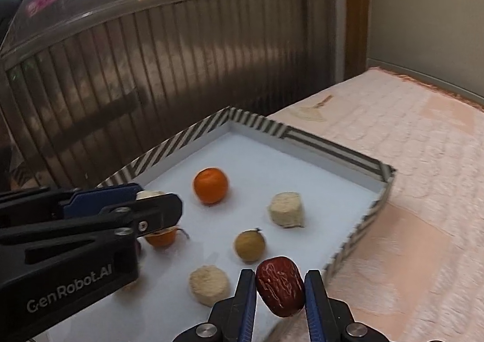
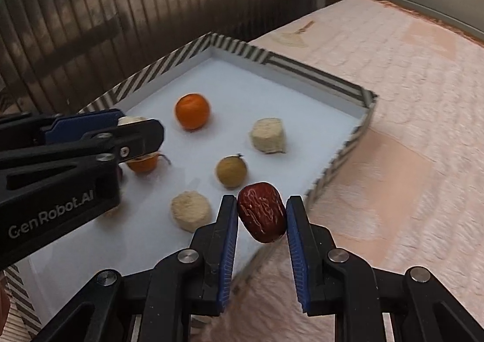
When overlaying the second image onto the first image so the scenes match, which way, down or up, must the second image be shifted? down
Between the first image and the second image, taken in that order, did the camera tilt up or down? down
